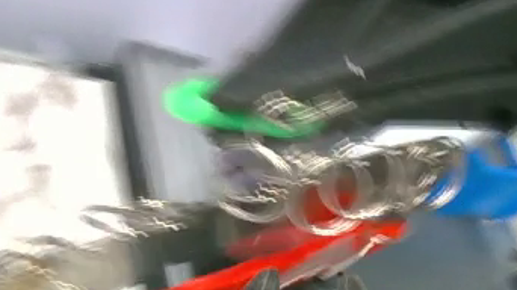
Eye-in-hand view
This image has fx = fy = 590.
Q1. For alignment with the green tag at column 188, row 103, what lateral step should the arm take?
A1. 3.2 cm left, more or less.

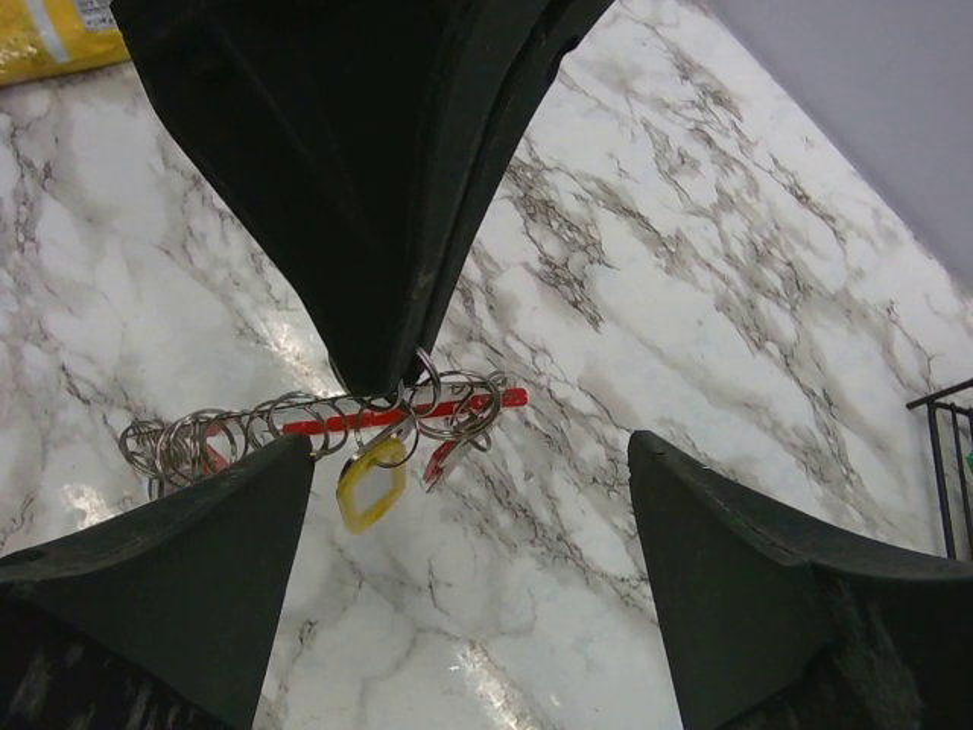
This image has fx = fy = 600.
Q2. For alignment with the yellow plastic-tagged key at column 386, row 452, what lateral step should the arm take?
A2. 2.0 cm left, more or less.

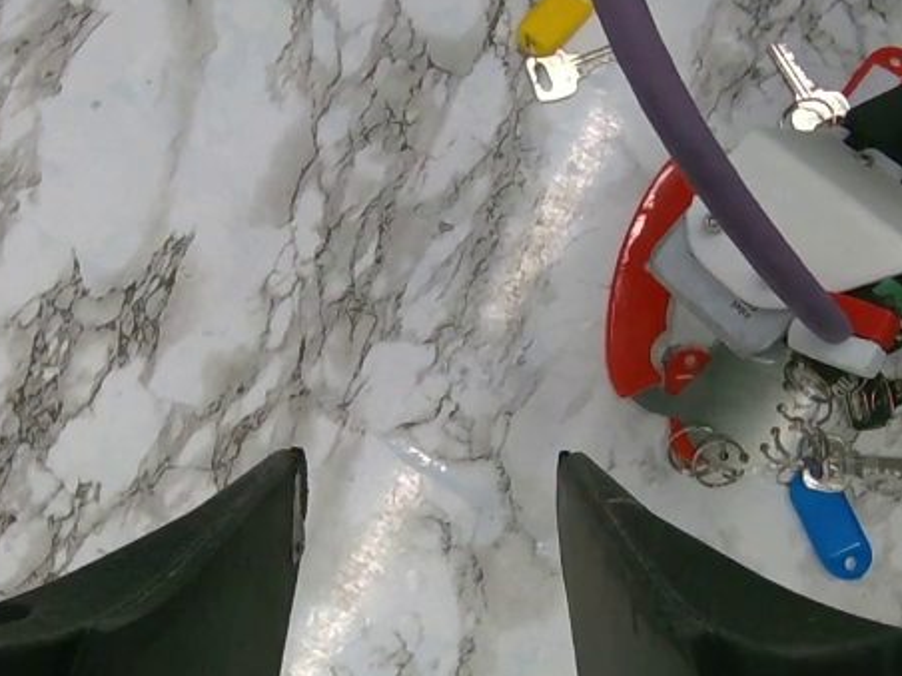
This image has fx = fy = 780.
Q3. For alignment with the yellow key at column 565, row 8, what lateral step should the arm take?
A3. 5.4 cm right, more or less.

